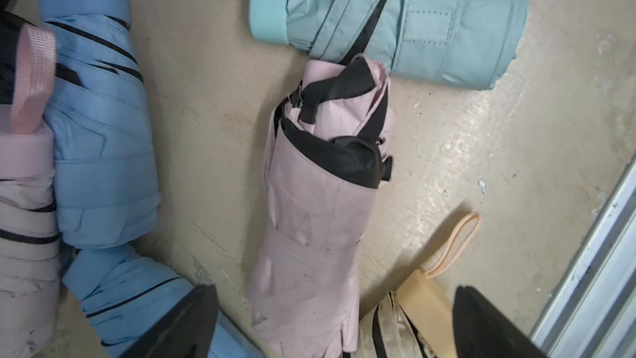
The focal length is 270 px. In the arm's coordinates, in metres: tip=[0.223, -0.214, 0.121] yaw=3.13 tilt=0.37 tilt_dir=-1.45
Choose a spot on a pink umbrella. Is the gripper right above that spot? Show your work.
Pink umbrella: pixel (318, 211)
Going straight down, the gripper lands at: (342, 236)
Offset right in the image: about -0.012 m
Offset up in the image: about 0.014 m
Image right, in the arm's axes = (cos(yaw), sin(yaw)) = (cos(3.13), sin(3.13)) = (-1.000, 0.012)
Image up, in the arm's axes = (-sin(yaw), cos(yaw)) = (-0.012, -1.000)
Move = offset right * image right + offset up * image up = -0.012 * (-1.000, 0.012) + 0.014 * (-0.012, -1.000) = (0.012, -0.014) m
Goal = tip + move = (0.223, -0.214) + (0.012, -0.014) = (0.235, -0.228) m
Distance to move = sqrt(0.012^2 + (-0.014)^2) = 0.018 m
Lined up (within 0.02 m)? 0.018 < 0.02, so yes
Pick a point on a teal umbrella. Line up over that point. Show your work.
Teal umbrella: pixel (404, 13)
Going straight down, the gripper lands at: (342, 236)
Offset right in the image: about 0.034 m
Offset up in the image: about 0.111 m
Image right, in the arm's axes = (cos(yaw), sin(yaw)) = (cos(3.13), sin(3.13)) = (-1.000, 0.012)
Image up, in the arm's axes = (-sin(yaw), cos(yaw)) = (-0.012, -1.000)
Move = offset right * image right + offset up * image up = 0.034 * (-1.000, 0.012) + 0.111 * (-0.012, -1.000) = (-0.035, -0.111) m
Goal = tip + move = (0.223, -0.214) + (-0.035, -0.111) = (0.188, -0.325) m
Distance to move = sqrt((-0.035)^2 + (-0.111)^2) = 0.116 m
Lined up already (within 0.02 m)? 0.116 >= 0.02, so no
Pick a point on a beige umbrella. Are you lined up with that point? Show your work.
Beige umbrella: pixel (395, 340)
Going straight down, the gripper lands at: (342, 236)
Offset right in the image: about 0.035 m
Offset up in the image: about -0.078 m
Image right, in the arm's axes = (cos(yaw), sin(yaw)) = (cos(3.13), sin(3.13)) = (-1.000, 0.012)
Image up, in the arm's axes = (-sin(yaw), cos(yaw)) = (-0.012, -1.000)
Move = offset right * image right + offset up * image up = 0.035 * (-1.000, 0.012) + (-0.078) * (-0.012, -1.000) = (-0.034, 0.078) m
Goal = tip + move = (0.223, -0.214) + (-0.034, 0.078) = (0.189, -0.136) m
Distance to move = sqrt((-0.034)^2 + 0.078^2) = 0.085 m
Lined up (within 0.02 m)? 0.085 >= 0.02, so no
